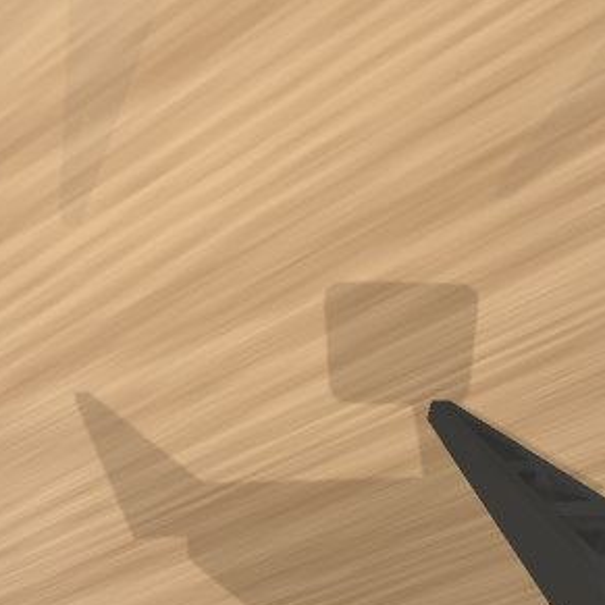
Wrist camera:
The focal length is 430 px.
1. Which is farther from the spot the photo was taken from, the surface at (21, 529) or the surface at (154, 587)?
It would be the surface at (154, 587).
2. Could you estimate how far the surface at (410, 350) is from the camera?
About 14.1 cm.
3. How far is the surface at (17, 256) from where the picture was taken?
Estimated at 9.9 cm.
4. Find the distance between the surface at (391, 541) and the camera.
Approximately 17.5 cm.
